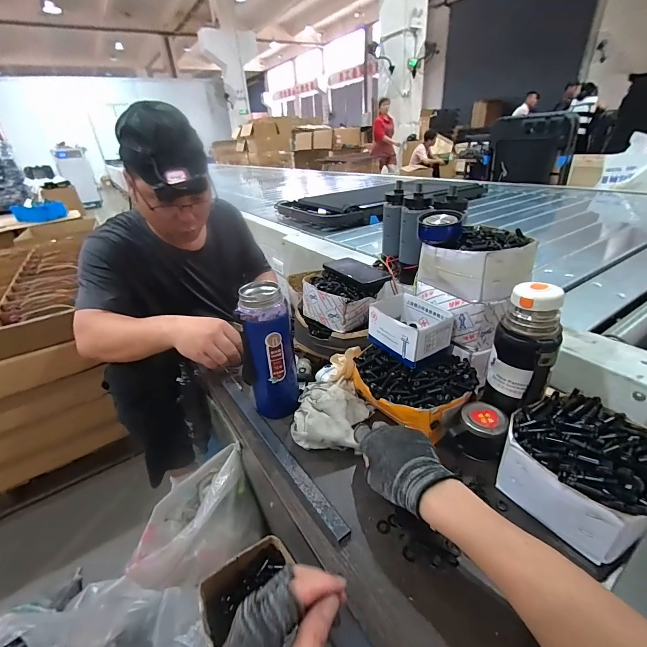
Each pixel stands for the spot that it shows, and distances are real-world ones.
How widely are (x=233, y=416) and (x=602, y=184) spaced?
233.6 centimetres

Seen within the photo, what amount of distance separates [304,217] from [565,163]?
1.613m

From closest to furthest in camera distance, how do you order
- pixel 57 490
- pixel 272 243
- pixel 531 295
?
1. pixel 531 295
2. pixel 57 490
3. pixel 272 243

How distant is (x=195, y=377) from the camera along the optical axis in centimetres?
69.6

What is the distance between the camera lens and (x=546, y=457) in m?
0.369

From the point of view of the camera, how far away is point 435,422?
0.480m

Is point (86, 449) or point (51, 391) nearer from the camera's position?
point (51, 391)

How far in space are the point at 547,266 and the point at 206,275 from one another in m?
0.949

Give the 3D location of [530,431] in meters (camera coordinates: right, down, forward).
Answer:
(0.248, 0.130, 0.398)

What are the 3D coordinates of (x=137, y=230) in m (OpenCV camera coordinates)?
(-0.469, -0.235, 0.836)

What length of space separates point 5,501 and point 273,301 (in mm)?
1310

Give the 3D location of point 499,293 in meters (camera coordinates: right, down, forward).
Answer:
(0.264, -0.044, 0.497)

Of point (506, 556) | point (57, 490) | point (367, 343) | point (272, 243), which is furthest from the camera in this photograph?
point (272, 243)

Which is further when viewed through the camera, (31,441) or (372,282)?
(31,441)

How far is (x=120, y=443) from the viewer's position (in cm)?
128.2

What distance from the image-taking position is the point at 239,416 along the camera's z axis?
0.573 m

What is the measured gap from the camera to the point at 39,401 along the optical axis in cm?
105.2

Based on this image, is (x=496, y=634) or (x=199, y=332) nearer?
(x=496, y=634)

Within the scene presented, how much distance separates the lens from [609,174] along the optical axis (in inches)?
71.87

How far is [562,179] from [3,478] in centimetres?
294.9

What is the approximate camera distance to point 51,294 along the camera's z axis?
1133mm

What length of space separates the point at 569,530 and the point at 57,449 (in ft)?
4.760

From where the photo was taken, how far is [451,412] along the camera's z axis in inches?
19.08
